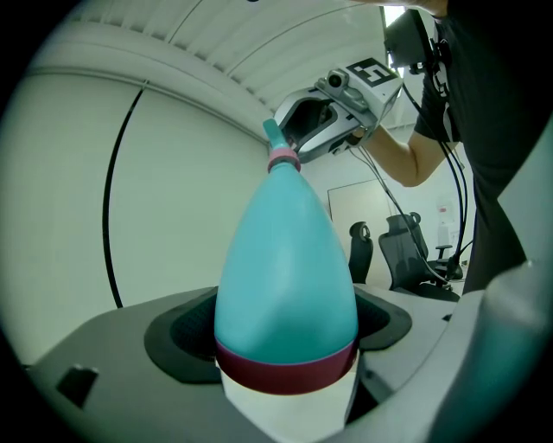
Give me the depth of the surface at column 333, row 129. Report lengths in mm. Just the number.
133
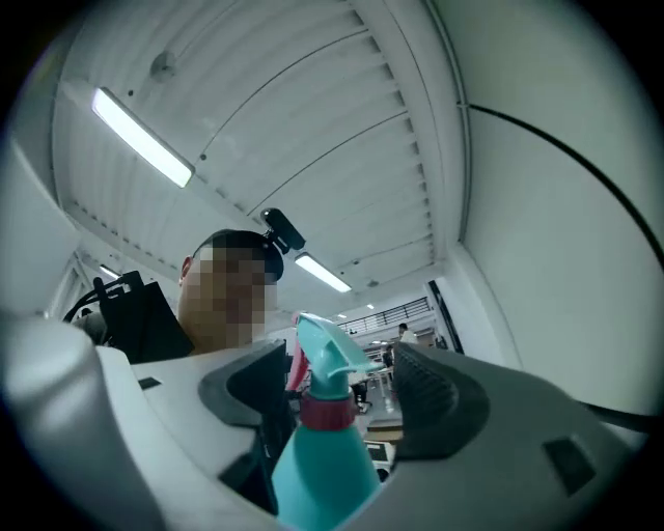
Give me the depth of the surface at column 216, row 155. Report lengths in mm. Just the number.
988
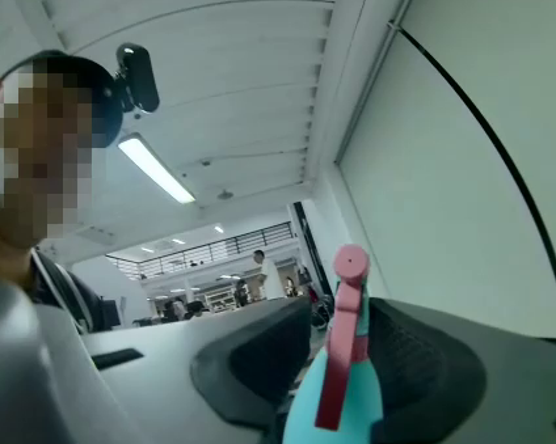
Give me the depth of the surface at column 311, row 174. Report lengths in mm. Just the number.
2912
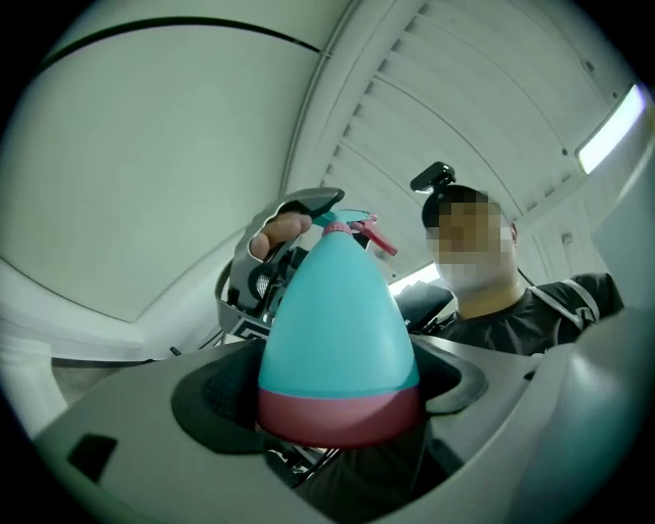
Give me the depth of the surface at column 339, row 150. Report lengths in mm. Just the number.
1481
